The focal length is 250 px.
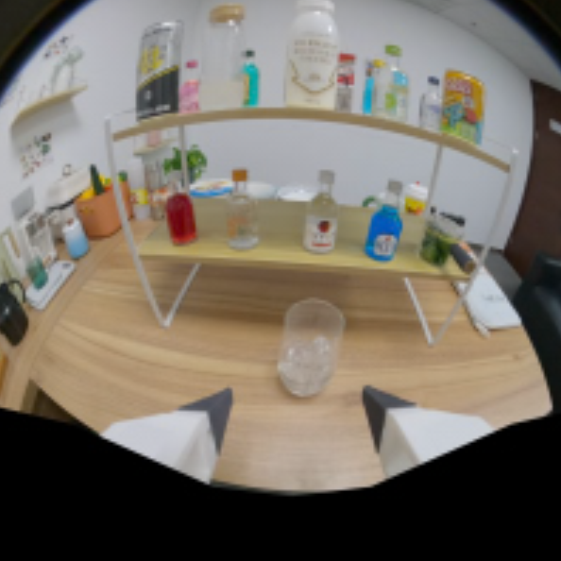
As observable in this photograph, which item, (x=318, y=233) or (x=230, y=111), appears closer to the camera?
(x=230, y=111)

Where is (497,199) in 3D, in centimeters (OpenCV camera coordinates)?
(230.2, -85.1, 174.2)

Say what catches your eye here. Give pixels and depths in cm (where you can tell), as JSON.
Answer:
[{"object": "blue bottle", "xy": [383, 230], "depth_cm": 26.6}, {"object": "clear glass cup", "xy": [310, 347]}, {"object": "two-tier wire-and-wood shelf", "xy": [301, 256]}, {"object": "wooden table", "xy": [145, 352], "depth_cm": 35.7}, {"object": "red label", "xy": [321, 219], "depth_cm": 26.9}, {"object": "dark green bottle", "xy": [434, 245], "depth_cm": 27.3}]

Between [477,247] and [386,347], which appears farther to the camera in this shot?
[477,247]

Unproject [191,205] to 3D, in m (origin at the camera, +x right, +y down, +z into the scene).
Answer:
(-0.115, -0.095, 0.292)

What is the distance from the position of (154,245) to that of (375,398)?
1.067 feet

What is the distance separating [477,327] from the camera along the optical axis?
385mm

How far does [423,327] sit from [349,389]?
0.200 meters

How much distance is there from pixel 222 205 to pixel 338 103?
68.73 inches

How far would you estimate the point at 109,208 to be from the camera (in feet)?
2.007

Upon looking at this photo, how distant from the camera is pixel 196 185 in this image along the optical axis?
0.677 metres

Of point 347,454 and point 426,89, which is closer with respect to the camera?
point 347,454

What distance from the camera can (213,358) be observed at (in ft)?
1.188

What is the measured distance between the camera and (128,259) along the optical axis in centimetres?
56.4

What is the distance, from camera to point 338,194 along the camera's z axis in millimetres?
2025

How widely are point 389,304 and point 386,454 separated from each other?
0.409m

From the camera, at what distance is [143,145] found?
3.775ft

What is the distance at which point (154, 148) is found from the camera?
3.922 ft
